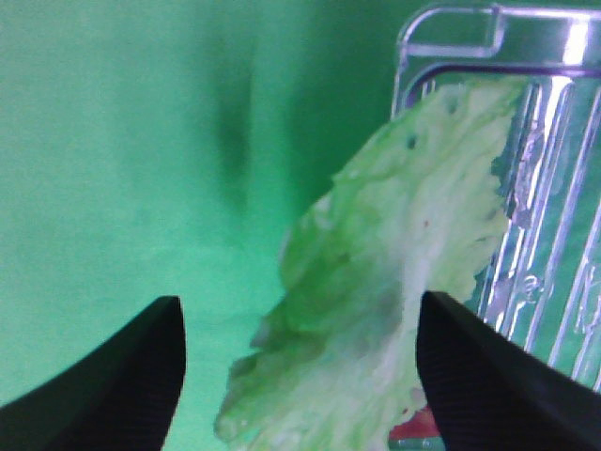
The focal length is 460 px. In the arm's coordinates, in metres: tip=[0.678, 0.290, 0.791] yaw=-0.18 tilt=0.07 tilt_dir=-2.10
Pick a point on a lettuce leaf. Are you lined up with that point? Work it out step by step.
Lettuce leaf: pixel (326, 364)
Going straight down, the gripper lands at: (298, 326)
Error right in the image: about 0.007 m
Error up in the image: about 0.003 m
Image right, in the arm's axes = (cos(yaw), sin(yaw)) = (cos(-0.18), sin(-0.18)) = (0.984, -0.179)
Image up, in the arm's axes = (-sin(yaw), cos(yaw)) = (0.179, 0.984)
Move = error right * image right + error up * image up = 0.007 * (0.984, -0.179) + 0.003 * (0.179, 0.984) = (0.007, 0.002) m
Target = tip + move = (0.678, 0.290) + (0.007, 0.002) = (0.685, 0.292) m
Distance to move = sqrt(0.007^2 + 0.002^2) = 0.007 m
Lined up (within 0.02 m)? 0.007 < 0.02, so yes
